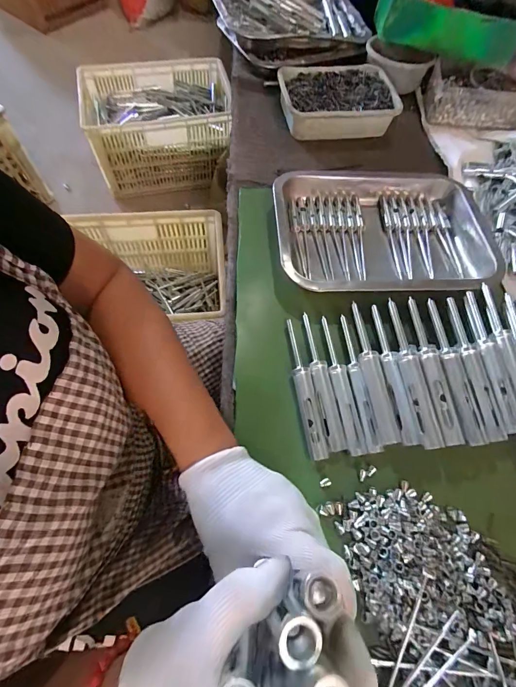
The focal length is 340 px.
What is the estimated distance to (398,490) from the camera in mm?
312

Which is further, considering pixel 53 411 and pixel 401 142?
pixel 401 142

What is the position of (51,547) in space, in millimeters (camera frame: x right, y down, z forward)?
(-120, 119, 198)

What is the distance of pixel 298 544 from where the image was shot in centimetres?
22.5

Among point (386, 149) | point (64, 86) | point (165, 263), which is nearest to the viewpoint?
point (386, 149)

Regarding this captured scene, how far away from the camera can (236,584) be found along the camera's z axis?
0.173 m

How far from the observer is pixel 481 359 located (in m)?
0.328

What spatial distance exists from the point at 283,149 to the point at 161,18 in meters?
1.518

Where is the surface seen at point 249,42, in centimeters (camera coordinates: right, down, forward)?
(-1.4, -48.3, 54.7)

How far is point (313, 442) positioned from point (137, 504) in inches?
9.27

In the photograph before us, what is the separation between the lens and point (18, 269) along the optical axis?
21.6cm

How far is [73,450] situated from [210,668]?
0.143 m

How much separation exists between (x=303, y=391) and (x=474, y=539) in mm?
192

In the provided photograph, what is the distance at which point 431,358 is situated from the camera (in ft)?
1.060

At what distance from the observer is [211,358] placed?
1.622ft

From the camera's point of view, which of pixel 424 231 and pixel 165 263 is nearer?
pixel 424 231

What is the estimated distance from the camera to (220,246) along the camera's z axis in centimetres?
84.4

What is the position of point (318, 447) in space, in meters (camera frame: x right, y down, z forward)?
(0.055, 0.096, 0.314)

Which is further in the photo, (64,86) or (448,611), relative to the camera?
(64,86)

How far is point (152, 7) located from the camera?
1436mm

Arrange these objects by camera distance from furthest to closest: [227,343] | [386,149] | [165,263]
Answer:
1. [165,263]
2. [386,149]
3. [227,343]

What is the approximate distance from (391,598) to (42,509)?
0.266m

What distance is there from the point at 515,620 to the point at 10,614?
35.8 cm
